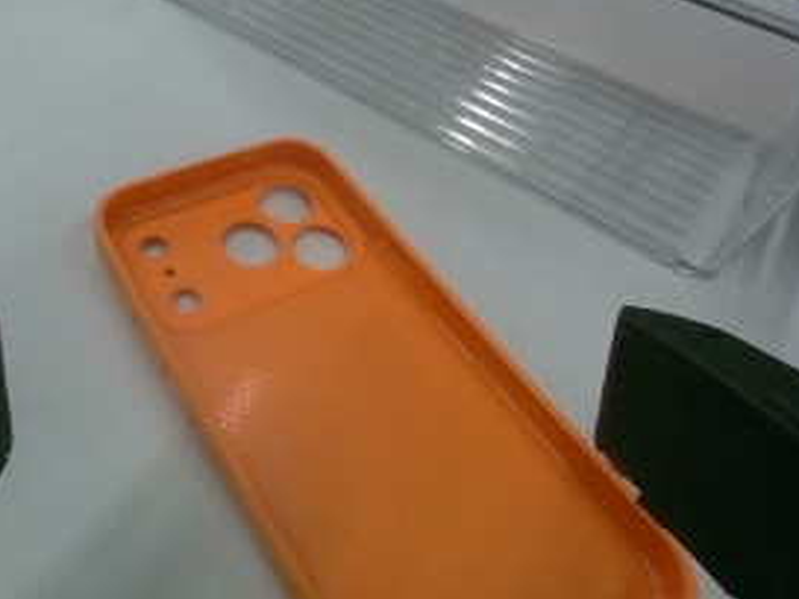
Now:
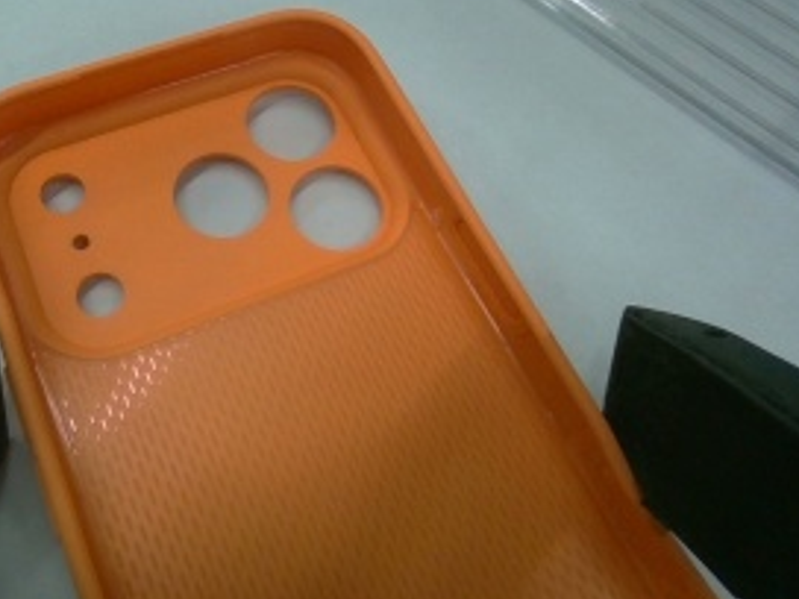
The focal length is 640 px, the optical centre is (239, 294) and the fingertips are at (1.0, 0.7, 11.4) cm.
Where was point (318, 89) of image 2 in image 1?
[300, 184]
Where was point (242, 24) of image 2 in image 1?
[253, 147]
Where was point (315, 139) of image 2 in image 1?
[301, 211]
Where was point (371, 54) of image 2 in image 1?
[332, 161]
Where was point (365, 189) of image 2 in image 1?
[335, 237]
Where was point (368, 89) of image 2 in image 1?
[331, 181]
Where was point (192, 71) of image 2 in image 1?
[222, 176]
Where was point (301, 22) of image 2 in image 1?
[287, 145]
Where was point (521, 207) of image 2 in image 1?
[430, 242]
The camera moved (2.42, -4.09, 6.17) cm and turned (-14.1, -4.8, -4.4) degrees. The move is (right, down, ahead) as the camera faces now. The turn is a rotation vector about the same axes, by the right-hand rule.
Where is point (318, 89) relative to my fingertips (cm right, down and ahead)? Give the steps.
Match in image 1: (300, 184)
Lens distortion: small
With the camera's turn undone = (300, 184) rotated by (14.1, 4.8, 4.4) degrees = (377, 16)
Disparity in y = 16 - 89 = -73 px
Pixels from centre = 16 - 294 = -278 px
Depth = (focal length * move down - pixels from centre * move ahead) / disparity = (640 * (-4.09) - (-278) * 6.17) / (-73) = (-2617.6 - (-1715.26)) / (-73) = -902.34 / (-73) = 12.4 cm
Right of the camera = (x - centre x) * depth / focal length = (318 - 239) * 12.4 / 640 = 1.5 cm
Down from the camera = (y - centre y) * depth / focal length = (89 - 294) * 12.4 / 640 = -4.0 cm
From the fingertips = (right, down, depth) - fingertips = (1.5, -4.0, 12.4) - (1.0, 0.7, 11.4) = (0.5, -4.7, 1.0) cm
Between the fingers? no
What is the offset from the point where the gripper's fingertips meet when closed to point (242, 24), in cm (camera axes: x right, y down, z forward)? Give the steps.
Match in image 1: (253, 147)
Lens distortion: small
With the camera's turn undone = (253, 147) rotated by (14.1, 4.8, 4.4) degrees = (330, -30)
Disparity in x = 330 - 242 = 88 px
Pixels from centre = 330 - 239 = 91 px
Depth = (focal length * move right - pixels from centre * move ahead) / disparity = (640 * 2.42 - 91 * 6.17) / 88 = (1548.8 - 561.47) / 88 = 987.33 / 88 = 11.2 cm
Right of the camera = (x - centre x) * depth / focal length = (242 - 239) * 11.2 / 640 = 0.1 cm
Down from the camera = (y - centre y) * depth / focal length = (24 - 294) * 11.2 / 640 = -4.7 cm
From the fingertips = (right, down, depth) - fingertips = (0.1, -4.7, 11.2) - (1.0, 0.7, 11.4) = (-0.9, -5.4, -0.2) cm
Between the fingers? no
